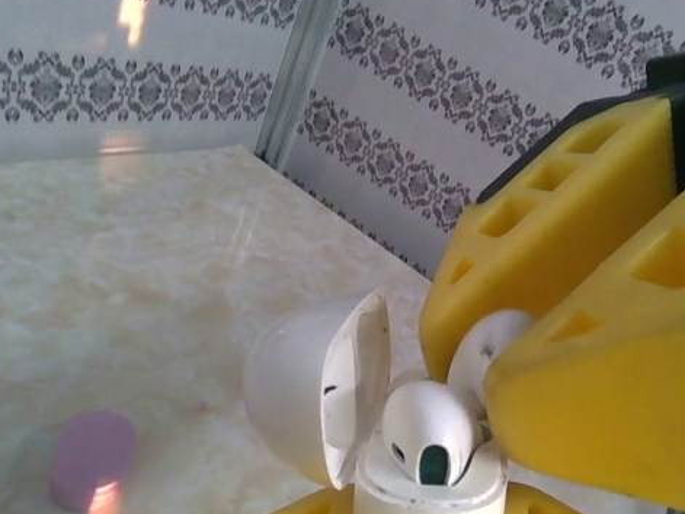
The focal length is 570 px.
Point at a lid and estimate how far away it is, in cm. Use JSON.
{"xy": [316, 373], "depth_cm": 7.0}
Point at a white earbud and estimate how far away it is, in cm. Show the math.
Pixel: (432, 434)
Edge pixels: (390, 393), (464, 468)
Span in the image = sqrt((464 - 390)^2 + (468 - 393)^2) = 105 px
True span: about 1.4 cm
Depth = focal length * true span / span in the image = 570 * 1.4 / 105 = 7.6 cm
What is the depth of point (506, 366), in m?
0.07
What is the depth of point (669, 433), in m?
0.07
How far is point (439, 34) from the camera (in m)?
0.72
